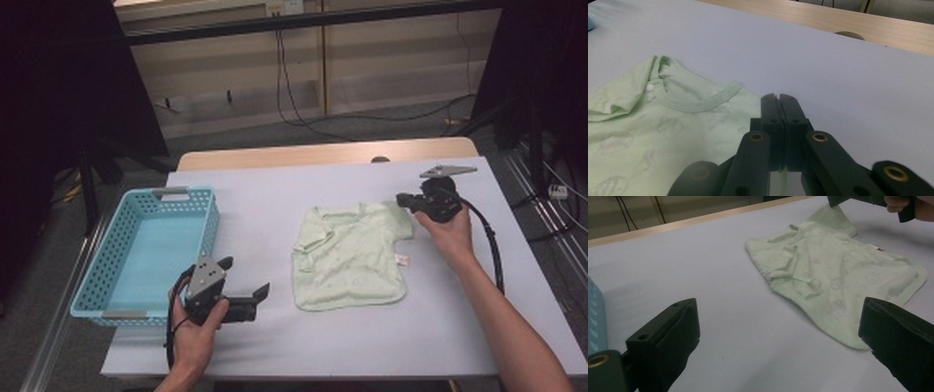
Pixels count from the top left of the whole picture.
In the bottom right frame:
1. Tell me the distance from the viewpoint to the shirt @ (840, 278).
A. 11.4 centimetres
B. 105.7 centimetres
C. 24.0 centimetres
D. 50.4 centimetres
C
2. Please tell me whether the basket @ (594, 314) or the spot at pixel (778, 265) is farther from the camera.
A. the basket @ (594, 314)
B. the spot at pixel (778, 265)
B
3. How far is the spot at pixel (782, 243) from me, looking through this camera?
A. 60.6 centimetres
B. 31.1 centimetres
B
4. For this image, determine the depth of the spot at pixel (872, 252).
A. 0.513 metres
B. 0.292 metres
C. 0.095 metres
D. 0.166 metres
B
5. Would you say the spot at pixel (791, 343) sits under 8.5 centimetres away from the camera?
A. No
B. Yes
A
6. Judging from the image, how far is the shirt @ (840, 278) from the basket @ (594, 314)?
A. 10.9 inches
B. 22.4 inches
A
